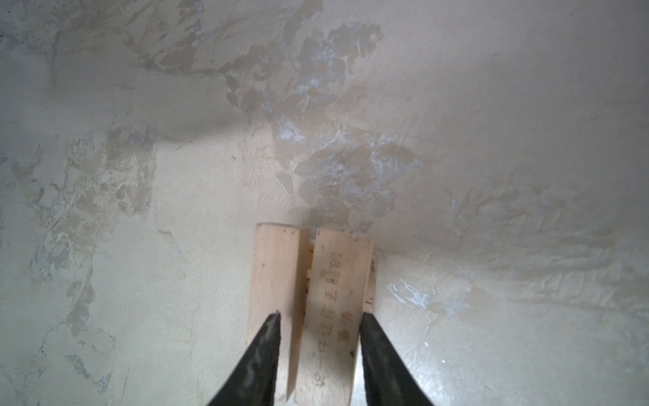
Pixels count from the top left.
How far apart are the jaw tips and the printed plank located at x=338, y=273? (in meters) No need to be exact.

The gap is 0.02 m.

